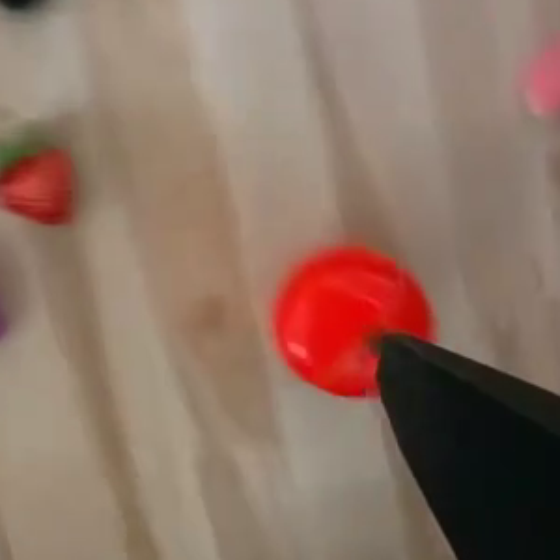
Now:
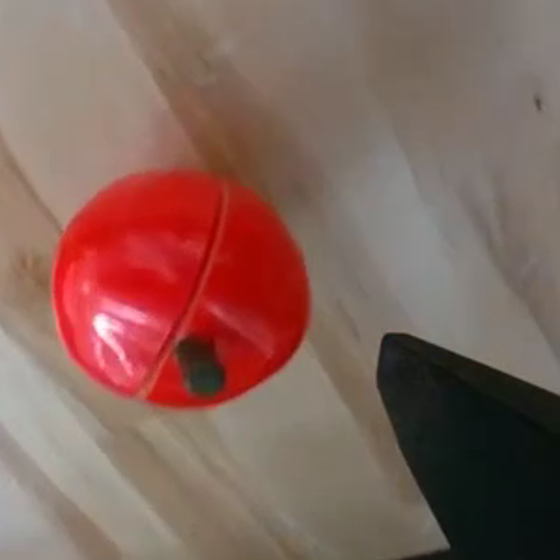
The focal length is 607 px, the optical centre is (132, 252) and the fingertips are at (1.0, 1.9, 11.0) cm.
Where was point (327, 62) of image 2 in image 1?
[433, 216]
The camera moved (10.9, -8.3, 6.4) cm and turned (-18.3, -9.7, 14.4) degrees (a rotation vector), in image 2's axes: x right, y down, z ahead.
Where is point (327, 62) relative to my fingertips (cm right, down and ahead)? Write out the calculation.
Same point in image 1: (433, 216)
Lens distortion: small
Without the rotation = (433, 216) rotated by (18.3, 9.7, -14.4) degrees = (564, -113)
Disparity in x = 564 - 327 = 237 px
Pixels from centre = 564 - 132 = 432 px
Depth = (focal length * move right - pixels from centre * move ahead) / disparity = (607 * 10.9 - 432 * 6.4) / 237 = (6616.3 - 2764.8) / 237 = 3851.5 / 237 = 16.3 cm
Right of the camera = (x - centre x) * depth / focal length = (327 - 132) * 16.3 / 607 = 5.2 cm
Down from the camera = (y - centre y) * depth / focal length = (62 - 252) * 16.3 / 607 = -5.1 cm
From the fingertips = (right, down, depth) - fingertips = (5.2, -5.1, 16.3) - (1.0, 1.9, 11.0) = (4.2, -7.0, 5.3) cm
Between the fingers? no
